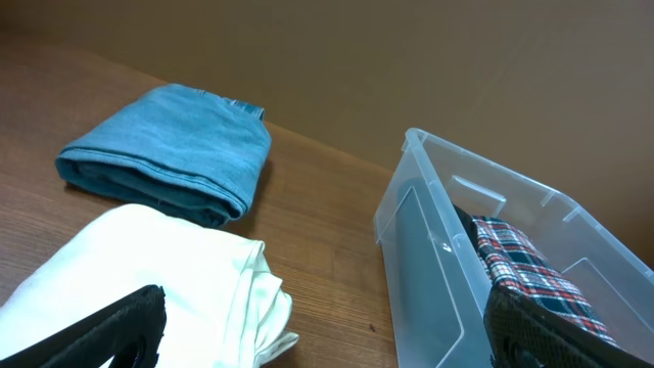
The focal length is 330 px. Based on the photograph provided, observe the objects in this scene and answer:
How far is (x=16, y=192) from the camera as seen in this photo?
0.912ft

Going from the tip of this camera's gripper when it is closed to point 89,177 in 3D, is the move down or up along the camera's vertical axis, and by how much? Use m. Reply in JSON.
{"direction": "up", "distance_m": 0.041}

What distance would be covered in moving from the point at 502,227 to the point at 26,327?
0.466 meters

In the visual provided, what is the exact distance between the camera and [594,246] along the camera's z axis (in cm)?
39.6

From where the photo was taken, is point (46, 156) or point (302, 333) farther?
point (46, 156)

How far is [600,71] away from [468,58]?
0.213 metres

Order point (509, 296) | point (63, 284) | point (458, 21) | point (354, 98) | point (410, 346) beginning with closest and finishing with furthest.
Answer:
1. point (509, 296)
2. point (63, 284)
3. point (410, 346)
4. point (458, 21)
5. point (354, 98)

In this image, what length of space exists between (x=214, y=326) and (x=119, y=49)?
21.11 inches

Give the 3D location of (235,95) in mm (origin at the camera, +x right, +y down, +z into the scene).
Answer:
(-160, -154, 569)

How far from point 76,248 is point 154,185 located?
0.362ft

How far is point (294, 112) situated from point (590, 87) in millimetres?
492

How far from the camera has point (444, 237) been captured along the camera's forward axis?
25.1cm

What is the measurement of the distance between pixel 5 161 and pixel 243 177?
0.212 metres

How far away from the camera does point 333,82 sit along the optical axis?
55.1cm

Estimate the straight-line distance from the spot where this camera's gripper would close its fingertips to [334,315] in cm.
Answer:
22.7

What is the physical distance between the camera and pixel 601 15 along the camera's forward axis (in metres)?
0.482

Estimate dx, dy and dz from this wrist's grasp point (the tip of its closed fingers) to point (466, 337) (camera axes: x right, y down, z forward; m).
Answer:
(0.082, 0.056, 0.098)

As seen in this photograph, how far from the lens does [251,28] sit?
51.1cm

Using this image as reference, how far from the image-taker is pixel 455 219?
0.252m

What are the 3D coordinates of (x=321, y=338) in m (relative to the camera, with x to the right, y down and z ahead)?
(-0.006, 0.130, 0.279)

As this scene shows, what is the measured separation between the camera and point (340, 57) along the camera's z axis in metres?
0.530

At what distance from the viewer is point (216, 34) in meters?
0.518

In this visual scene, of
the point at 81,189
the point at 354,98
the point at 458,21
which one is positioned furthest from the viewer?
the point at 354,98

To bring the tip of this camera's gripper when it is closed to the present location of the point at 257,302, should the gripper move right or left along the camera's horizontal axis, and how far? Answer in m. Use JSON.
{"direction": "left", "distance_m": 0.046}

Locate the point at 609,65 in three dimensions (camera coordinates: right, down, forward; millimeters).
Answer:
(445, -188, 520)

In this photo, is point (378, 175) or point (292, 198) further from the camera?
point (378, 175)

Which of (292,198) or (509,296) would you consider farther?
(292,198)
